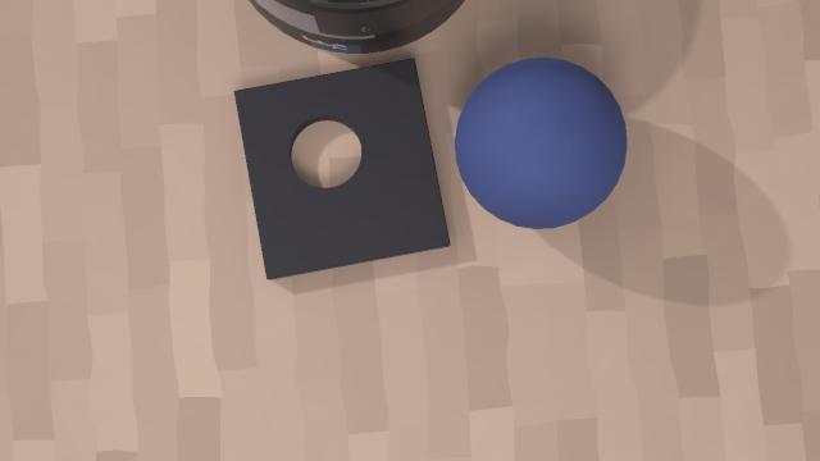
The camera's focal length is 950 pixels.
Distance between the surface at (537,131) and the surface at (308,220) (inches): 4.4
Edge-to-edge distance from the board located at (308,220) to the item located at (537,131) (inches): 0.6
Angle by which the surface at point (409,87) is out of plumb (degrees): 90
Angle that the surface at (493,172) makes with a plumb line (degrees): 41
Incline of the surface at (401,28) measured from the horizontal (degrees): 89
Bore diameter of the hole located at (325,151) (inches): 1.2
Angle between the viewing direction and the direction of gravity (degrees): 5
